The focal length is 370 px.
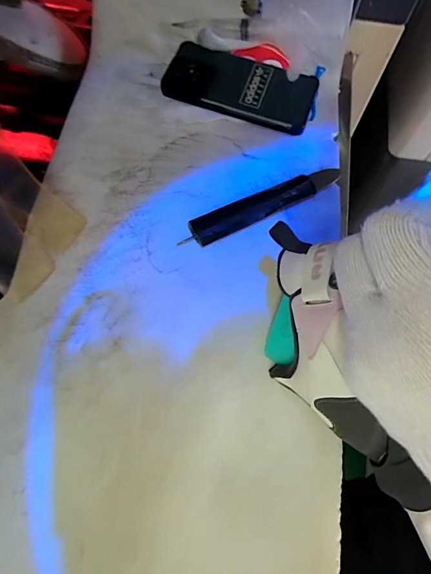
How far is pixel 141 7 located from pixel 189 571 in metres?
0.547

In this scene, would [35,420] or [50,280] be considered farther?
[50,280]

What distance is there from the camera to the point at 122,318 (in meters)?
0.314

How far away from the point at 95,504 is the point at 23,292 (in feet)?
0.587

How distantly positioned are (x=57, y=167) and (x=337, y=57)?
33.5 centimetres

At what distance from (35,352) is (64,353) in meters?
0.023

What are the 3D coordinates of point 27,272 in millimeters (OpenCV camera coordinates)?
(-166, -13, 324)

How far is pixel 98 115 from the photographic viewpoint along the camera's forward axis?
39.9cm

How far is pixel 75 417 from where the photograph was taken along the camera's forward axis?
280mm

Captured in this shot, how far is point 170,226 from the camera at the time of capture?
1.161 ft

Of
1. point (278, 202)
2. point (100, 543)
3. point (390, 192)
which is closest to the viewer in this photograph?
point (100, 543)

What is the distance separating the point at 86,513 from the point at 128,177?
0.294 m

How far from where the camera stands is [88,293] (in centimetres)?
32.1

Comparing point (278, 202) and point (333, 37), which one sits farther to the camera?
point (333, 37)

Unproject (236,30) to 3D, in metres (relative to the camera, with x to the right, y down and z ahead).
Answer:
(0.024, -0.291, 0.417)

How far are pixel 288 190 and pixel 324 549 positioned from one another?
29.7 centimetres

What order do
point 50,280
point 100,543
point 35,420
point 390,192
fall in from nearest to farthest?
point 100,543, point 35,420, point 50,280, point 390,192

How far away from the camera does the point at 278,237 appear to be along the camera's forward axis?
27.1 centimetres

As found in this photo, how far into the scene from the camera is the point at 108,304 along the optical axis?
318 millimetres

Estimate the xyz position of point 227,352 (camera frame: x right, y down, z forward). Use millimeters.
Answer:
(10, 55, 307)

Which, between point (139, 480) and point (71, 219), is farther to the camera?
point (71, 219)

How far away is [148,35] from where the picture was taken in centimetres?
43.0

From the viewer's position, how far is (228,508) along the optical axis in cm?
26.0
